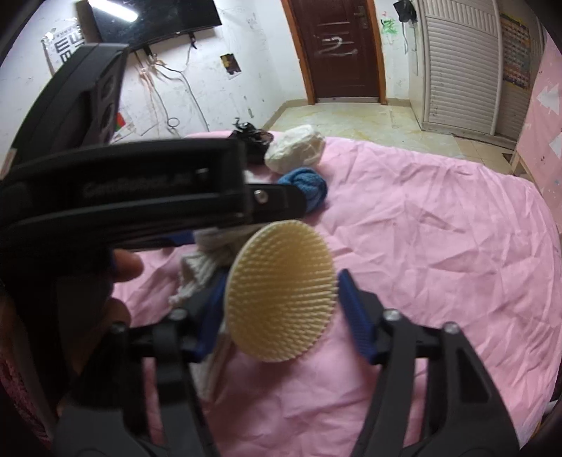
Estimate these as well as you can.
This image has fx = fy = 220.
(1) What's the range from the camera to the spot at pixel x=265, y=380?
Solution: Maybe 0.094m.
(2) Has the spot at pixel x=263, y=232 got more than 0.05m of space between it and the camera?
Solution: yes
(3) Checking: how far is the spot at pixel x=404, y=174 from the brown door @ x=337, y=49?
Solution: Somewhere around 2.321m.
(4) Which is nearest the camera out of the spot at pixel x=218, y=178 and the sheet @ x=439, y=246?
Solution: Looks like the spot at pixel x=218, y=178.
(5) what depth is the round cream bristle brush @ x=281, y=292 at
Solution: Roughly 0.101m.
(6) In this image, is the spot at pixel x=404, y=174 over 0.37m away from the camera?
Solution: no
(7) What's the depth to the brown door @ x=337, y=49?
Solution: It's about 1.654m away.
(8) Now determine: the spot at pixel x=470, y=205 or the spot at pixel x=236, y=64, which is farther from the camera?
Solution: The spot at pixel x=236, y=64, by depth.
